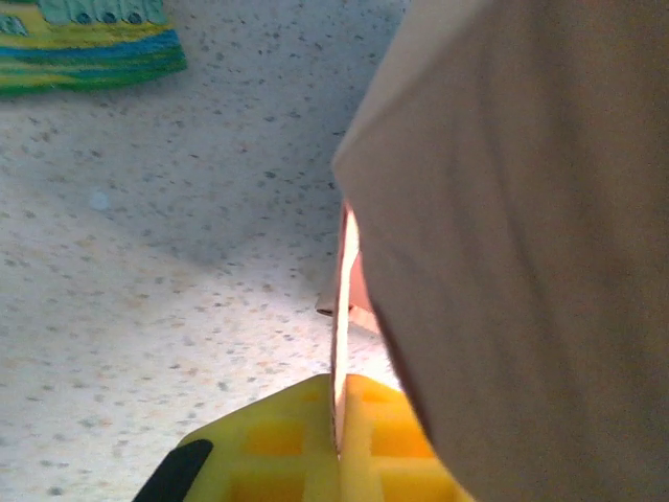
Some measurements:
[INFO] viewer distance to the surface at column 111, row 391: 7 inches
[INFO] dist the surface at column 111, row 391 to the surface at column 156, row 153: 4 inches
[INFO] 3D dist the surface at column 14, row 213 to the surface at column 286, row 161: 4 inches
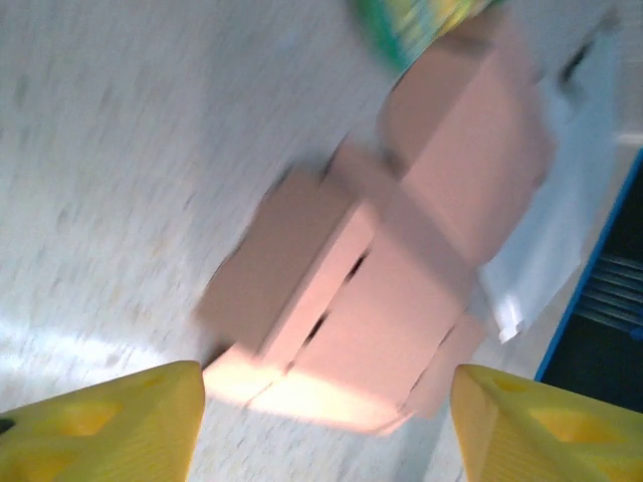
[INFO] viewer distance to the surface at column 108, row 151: 6 inches
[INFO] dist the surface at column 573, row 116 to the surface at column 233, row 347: 16 inches
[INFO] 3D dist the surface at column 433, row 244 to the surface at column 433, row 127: 3 inches
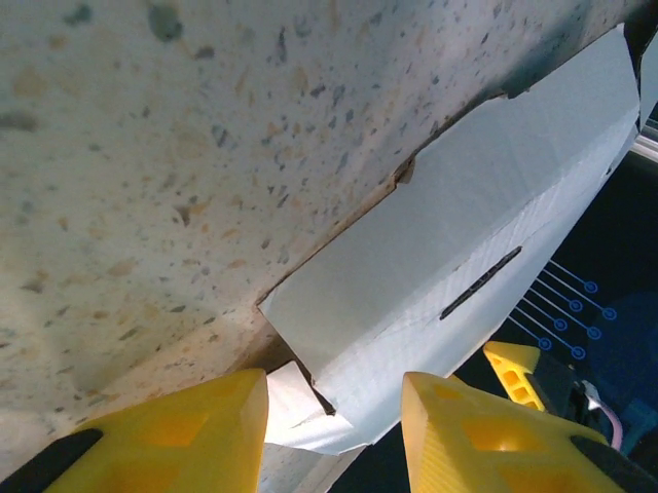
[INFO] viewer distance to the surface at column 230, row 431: 3 inches
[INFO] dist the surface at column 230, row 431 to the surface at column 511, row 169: 4 inches
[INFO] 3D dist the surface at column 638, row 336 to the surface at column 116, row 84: 27 inches
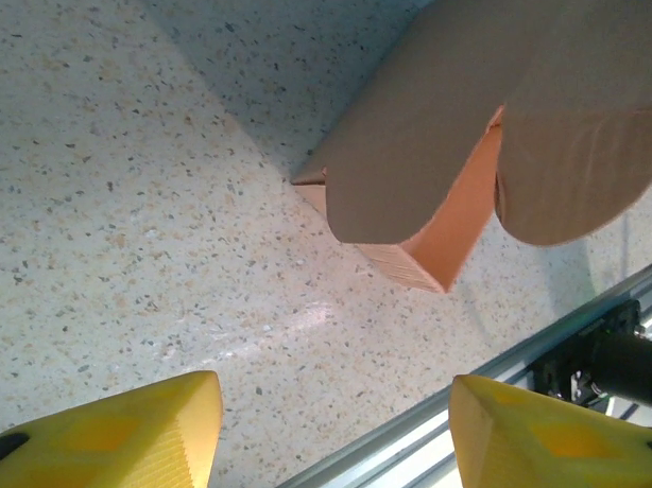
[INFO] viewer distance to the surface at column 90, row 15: 7 inches
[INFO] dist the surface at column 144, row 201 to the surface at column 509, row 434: 7 inches
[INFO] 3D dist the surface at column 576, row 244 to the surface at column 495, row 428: 16 inches
